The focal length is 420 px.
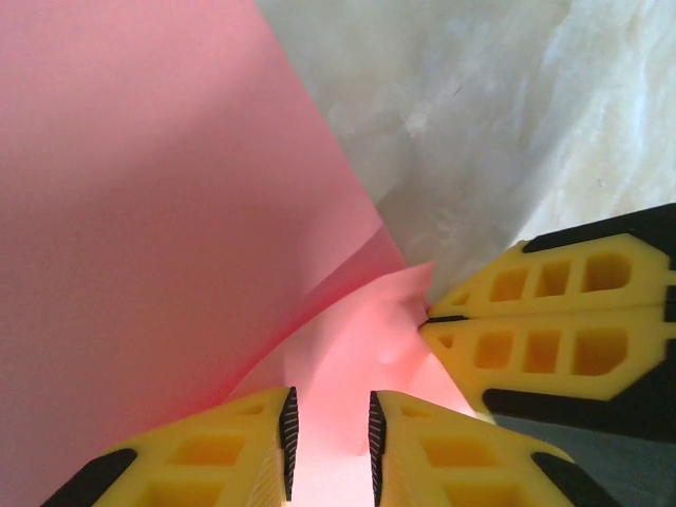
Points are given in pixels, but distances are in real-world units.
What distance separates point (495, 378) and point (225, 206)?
0.070 m

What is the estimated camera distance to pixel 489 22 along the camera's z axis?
11.1 centimetres

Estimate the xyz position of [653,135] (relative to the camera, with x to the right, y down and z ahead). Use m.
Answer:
(0.150, -0.056, 0.191)

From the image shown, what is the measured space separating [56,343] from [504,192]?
0.127 m

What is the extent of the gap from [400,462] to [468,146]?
89 millimetres

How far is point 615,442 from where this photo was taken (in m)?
0.069

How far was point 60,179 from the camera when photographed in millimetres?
65

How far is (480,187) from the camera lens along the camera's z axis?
0.415 feet

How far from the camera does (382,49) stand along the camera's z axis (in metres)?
0.093

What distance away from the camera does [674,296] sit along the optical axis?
0.253 feet

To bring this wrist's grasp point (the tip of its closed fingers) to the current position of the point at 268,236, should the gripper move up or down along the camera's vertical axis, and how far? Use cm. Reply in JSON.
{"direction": "up", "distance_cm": 3.9}

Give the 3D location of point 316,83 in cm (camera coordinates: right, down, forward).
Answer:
(-0.3, -3.6, 8.6)

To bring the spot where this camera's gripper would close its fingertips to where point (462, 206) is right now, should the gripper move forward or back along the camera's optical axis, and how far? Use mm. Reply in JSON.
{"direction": "forward", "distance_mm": 30}

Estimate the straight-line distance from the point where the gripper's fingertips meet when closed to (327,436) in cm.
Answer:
2.8

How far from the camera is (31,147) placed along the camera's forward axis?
0.204 ft

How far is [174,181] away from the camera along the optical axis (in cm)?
7.5

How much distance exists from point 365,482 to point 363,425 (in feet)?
0.077

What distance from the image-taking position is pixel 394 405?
0.262 ft

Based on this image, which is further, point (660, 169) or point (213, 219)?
point (660, 169)

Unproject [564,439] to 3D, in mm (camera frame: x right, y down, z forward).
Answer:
(44, 34, 77)

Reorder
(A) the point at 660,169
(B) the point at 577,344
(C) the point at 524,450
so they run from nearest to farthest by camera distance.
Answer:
(C) the point at 524,450, (B) the point at 577,344, (A) the point at 660,169

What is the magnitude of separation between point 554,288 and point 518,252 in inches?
0.60

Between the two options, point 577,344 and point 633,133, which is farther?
point 633,133

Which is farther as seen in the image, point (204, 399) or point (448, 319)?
point (448, 319)

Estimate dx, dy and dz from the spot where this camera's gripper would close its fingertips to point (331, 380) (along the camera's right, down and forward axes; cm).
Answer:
(-0.1, -0.1, 1.8)

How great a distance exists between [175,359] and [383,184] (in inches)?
2.47

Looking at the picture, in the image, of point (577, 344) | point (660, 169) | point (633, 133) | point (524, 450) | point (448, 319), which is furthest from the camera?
point (660, 169)
